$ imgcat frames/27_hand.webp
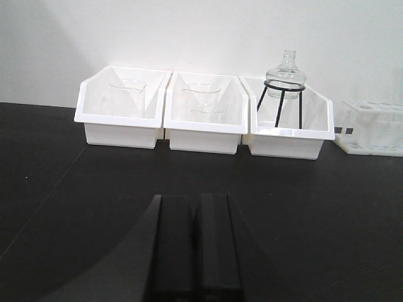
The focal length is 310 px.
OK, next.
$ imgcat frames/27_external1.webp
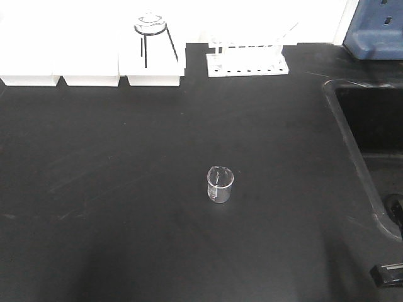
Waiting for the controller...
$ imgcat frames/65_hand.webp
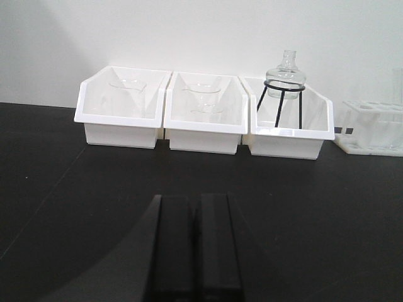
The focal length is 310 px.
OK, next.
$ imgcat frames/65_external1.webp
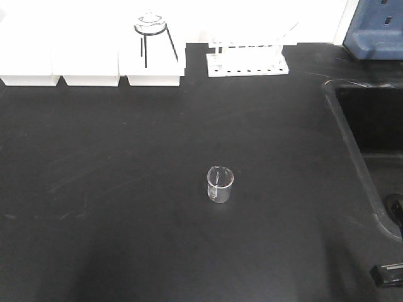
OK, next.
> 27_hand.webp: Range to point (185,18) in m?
0.698 m
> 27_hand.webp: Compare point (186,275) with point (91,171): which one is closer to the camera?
Point (186,275)
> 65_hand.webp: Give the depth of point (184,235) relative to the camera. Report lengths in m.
0.090 m
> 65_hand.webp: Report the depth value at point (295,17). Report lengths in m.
0.697 m
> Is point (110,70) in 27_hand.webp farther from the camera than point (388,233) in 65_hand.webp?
Yep
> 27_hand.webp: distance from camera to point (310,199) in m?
0.472 m
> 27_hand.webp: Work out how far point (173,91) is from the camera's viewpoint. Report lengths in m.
0.585 m
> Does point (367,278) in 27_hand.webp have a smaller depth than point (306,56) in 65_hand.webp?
Yep
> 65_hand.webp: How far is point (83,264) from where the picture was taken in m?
0.326 m
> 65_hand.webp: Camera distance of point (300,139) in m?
0.575 m
